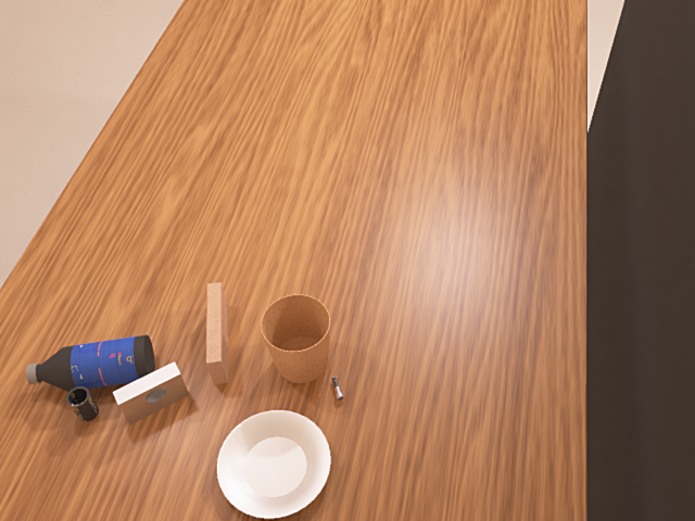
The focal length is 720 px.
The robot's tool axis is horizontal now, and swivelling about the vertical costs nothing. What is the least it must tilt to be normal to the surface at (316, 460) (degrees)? About 64 degrees
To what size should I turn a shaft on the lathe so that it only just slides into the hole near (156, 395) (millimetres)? About 31 millimeters
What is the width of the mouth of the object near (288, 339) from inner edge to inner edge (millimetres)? About 96 millimeters
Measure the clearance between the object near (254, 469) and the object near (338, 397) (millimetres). About 54 millimeters
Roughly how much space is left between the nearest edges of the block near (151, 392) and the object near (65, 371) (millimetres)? About 17 millimeters
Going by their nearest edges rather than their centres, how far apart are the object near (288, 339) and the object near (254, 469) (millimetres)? About 53 millimeters
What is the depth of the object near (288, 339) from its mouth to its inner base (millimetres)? About 95 millimeters
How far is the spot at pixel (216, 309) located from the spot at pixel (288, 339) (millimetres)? About 118 millimeters
